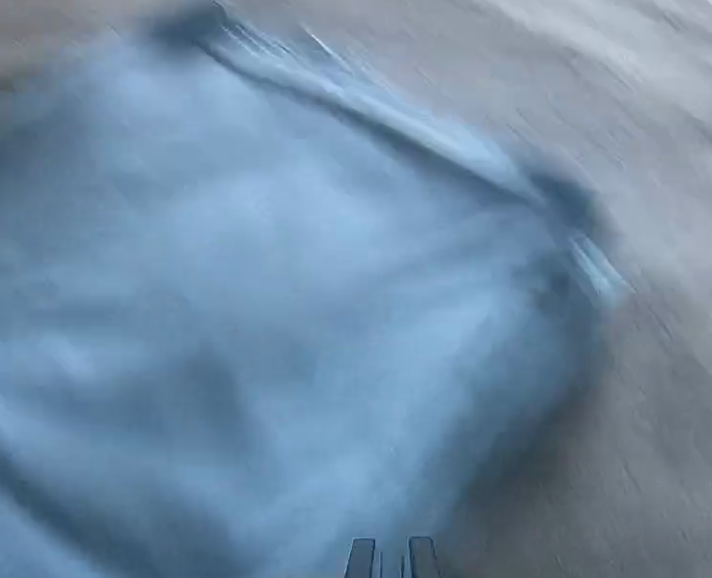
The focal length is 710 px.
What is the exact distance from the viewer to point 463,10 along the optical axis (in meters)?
0.36

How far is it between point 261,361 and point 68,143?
0.401 feet

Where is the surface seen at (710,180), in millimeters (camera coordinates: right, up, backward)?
(165, 55, -306)

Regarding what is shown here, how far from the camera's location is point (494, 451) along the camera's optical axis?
0.672 ft

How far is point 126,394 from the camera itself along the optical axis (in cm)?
19.8

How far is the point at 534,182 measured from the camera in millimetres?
277

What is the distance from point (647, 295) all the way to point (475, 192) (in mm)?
76

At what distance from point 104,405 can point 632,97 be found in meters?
0.28

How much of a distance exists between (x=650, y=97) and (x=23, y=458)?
1.064ft

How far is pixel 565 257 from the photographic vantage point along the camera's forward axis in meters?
0.26

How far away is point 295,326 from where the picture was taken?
221 mm

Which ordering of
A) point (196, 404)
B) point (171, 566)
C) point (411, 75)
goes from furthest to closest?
point (411, 75)
point (196, 404)
point (171, 566)

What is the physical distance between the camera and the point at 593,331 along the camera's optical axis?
23.8 cm

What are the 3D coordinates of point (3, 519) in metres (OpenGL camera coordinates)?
(-0.097, -0.059, -0.171)

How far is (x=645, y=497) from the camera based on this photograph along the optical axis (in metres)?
0.20

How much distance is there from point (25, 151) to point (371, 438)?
171 mm

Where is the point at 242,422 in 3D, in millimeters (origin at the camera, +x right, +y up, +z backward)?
(-32, -37, -199)

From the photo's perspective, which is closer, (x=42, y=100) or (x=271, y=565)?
(x=271, y=565)

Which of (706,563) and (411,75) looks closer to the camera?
(706,563)

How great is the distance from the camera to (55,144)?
25.6 cm

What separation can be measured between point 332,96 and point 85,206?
113mm

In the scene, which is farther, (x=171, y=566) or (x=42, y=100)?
(x=42, y=100)

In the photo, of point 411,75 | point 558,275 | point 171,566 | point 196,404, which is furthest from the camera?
point 411,75
